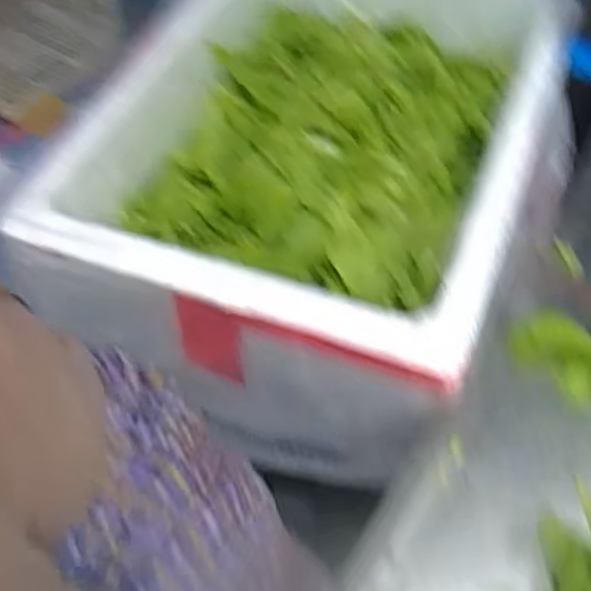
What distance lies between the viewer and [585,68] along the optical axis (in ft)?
2.371

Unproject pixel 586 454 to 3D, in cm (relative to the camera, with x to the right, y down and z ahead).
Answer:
(22.2, 12.2, 52.9)

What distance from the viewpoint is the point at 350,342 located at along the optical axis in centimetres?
53.3

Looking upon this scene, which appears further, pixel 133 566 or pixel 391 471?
pixel 391 471

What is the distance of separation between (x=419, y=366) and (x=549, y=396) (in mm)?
119

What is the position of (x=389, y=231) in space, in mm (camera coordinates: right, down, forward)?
(98, -65, 738)

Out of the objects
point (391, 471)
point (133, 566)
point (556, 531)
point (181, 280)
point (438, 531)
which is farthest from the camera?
point (391, 471)

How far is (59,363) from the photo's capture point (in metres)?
0.314

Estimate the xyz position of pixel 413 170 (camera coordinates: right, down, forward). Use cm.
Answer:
(13.2, -13.8, 79.3)

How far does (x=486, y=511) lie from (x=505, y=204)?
0.250m

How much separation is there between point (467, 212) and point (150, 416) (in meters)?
0.362

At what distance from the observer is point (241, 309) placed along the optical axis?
56.2 centimetres

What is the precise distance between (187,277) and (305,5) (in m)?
0.468

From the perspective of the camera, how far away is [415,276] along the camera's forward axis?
676mm

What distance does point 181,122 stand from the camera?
791 millimetres

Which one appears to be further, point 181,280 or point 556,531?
point 181,280

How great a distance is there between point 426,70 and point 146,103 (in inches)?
12.75

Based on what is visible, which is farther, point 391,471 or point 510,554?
point 391,471

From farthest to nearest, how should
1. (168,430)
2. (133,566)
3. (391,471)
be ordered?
(391,471), (168,430), (133,566)

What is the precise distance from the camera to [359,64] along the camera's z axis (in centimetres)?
85.1

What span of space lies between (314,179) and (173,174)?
14.7 cm

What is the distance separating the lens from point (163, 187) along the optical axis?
2.523 feet

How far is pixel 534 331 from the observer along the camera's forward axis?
1.848 feet
